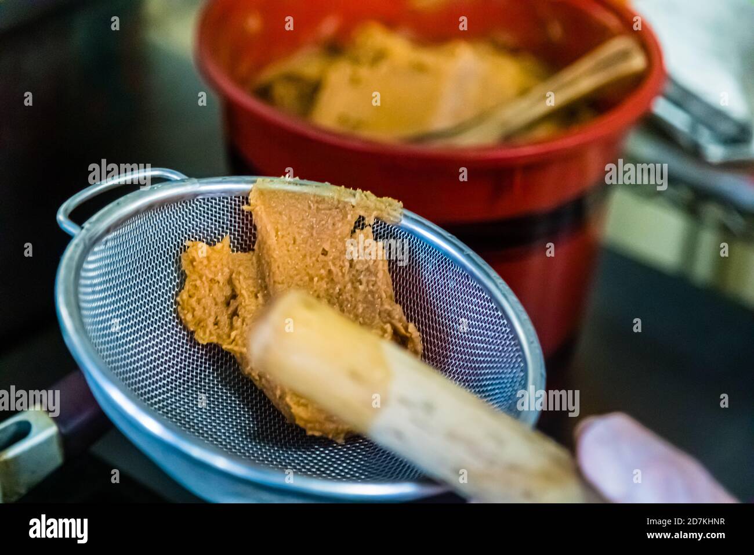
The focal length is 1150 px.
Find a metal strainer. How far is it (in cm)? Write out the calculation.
Location: (210, 381)
Opposite edges: (60, 313), (538, 388)
Size in the image = sqrt((538 - 60)^2 + (388 - 313)^2) = 484 px
Real size ≈ 16.6 cm
Distance = focal length * real size / size in the image = 1150 * 16.6 / 484 = 39.4 cm
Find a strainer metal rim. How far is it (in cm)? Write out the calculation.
Location: (198, 446)
Opposite edges: (59, 309), (537, 389)
Size in the image = sqrt((537 - 59)^2 + (389 - 309)^2) = 485 px
Real size ≈ 15.4 cm
Distance = focal length * real size / size in the image = 1150 * 15.4 / 485 = 36.5 cm
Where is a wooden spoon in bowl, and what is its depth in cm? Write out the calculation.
Location: (537, 96)
Opposite edges: (409, 141), (641, 50)
Size in the image = sqrt((641 - 409)^2 + (141 - 50)^2) = 249 px
Real size ≈ 11.7 cm
Distance = focal length * real size / size in the image = 1150 * 11.7 / 249 = 54.0 cm
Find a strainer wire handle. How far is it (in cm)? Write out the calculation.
Location: (107, 187)
Opposite edges: (57, 216), (180, 172)
Size in the image = sqrt((180 - 57)^2 + (216 - 172)^2) = 131 px
Real size ≈ 4.3 cm
Distance = focal length * real size / size in the image = 1150 * 4.3 / 131 = 37.7 cm
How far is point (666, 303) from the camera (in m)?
0.665
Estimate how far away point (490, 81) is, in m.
0.585
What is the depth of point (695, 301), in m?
0.664
